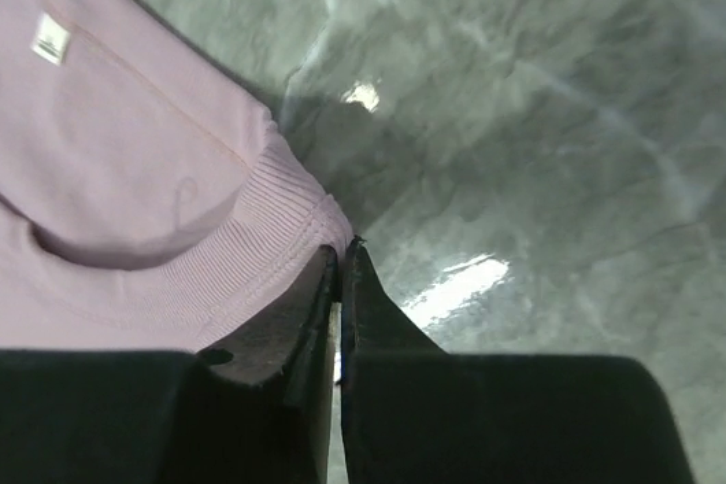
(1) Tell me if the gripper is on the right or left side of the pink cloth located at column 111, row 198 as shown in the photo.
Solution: right
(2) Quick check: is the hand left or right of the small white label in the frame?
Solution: right
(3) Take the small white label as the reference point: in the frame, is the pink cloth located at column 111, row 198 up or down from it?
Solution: down
